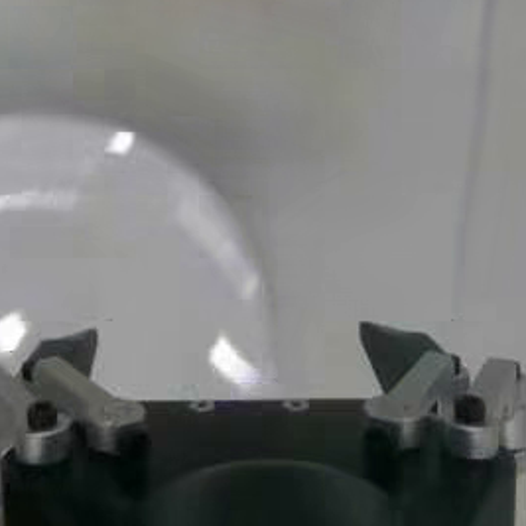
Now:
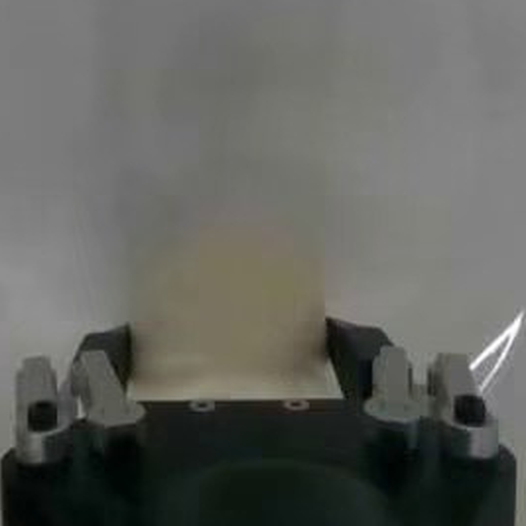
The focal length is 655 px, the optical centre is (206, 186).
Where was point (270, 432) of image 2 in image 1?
on the gripper
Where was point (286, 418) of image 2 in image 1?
on the gripper
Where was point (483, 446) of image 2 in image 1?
on the gripper
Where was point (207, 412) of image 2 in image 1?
on the gripper
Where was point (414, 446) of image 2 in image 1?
on the gripper
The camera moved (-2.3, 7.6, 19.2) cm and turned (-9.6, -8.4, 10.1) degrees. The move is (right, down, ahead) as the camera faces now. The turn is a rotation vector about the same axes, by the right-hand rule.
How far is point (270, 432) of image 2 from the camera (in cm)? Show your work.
In image 1: it moves with the camera, so can't triangulate
Estimated depth ≈ 15.4 cm
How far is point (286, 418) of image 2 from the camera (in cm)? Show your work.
In image 1: it moves with the camera, so can't triangulate
Estimated depth ≈ 15.9 cm
